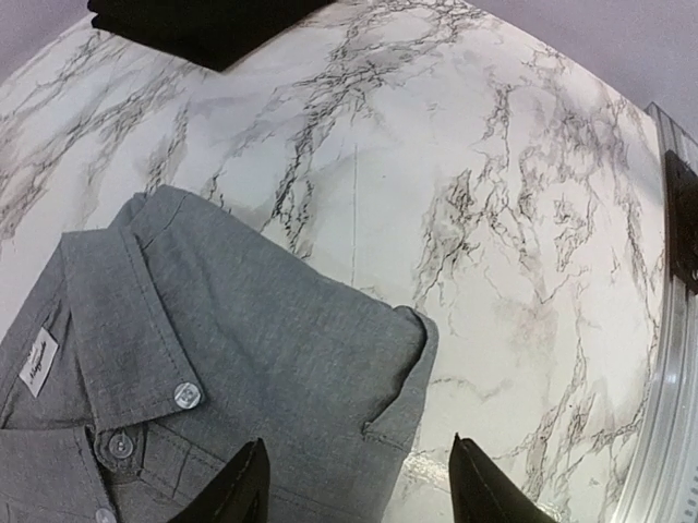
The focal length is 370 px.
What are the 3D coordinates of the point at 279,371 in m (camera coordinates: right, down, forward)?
(-0.034, 0.046, 0.159)

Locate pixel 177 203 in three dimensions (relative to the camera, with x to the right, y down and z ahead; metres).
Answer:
(-0.103, -0.038, 0.193)

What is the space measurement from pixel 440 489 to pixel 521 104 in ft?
1.091

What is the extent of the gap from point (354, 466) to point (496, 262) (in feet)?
0.518

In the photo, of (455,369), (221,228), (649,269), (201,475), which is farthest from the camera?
(649,269)

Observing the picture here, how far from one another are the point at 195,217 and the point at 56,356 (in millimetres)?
108

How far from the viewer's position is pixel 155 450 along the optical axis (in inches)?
5.46

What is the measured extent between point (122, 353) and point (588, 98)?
1.610ft

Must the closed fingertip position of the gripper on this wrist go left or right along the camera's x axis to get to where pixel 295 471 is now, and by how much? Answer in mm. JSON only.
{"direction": "left", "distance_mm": 29}

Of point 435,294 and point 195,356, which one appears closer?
point 195,356

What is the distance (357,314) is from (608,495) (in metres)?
0.223

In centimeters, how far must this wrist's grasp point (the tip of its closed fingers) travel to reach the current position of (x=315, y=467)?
7.1

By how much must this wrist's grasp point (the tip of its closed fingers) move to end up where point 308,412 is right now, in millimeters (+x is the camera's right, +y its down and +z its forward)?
(-22, 11, 62)

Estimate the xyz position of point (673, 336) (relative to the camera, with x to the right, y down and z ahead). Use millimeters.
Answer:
(280, 59, 237)

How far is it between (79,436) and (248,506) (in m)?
0.113

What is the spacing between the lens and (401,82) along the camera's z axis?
0.958ft

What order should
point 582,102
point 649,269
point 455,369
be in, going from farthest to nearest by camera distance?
point 582,102
point 649,269
point 455,369

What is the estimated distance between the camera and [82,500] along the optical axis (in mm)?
116

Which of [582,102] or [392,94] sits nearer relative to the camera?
[392,94]

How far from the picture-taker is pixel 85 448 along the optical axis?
0.400ft

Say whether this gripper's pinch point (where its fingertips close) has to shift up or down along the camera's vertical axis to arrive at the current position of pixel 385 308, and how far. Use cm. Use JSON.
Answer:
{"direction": "up", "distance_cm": 3.4}

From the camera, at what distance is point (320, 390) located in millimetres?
159

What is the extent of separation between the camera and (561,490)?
0.594 feet

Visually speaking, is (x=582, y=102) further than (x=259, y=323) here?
Yes

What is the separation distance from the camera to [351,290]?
0.578ft

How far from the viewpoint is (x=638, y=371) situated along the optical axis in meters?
0.220

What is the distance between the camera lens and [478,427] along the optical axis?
19.2 centimetres
